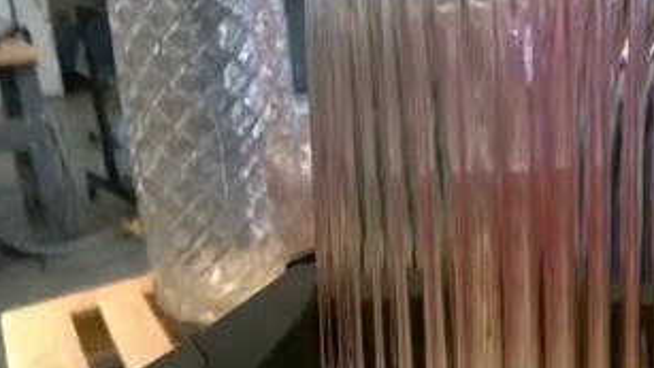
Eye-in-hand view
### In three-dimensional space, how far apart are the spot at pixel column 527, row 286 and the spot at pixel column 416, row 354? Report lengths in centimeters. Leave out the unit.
1.5

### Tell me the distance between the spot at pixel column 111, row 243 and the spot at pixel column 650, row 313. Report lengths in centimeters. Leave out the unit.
285.7

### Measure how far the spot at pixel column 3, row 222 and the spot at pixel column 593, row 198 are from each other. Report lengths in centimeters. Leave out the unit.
327.8

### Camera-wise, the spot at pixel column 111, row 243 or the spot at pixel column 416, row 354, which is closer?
spot at pixel column 416, row 354

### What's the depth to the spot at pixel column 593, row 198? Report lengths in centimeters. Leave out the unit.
7.3

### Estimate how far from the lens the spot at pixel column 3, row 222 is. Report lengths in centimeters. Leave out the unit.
306.6

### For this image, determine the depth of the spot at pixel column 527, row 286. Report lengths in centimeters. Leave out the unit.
7.5

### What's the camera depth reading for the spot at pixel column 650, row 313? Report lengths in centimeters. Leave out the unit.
7.4

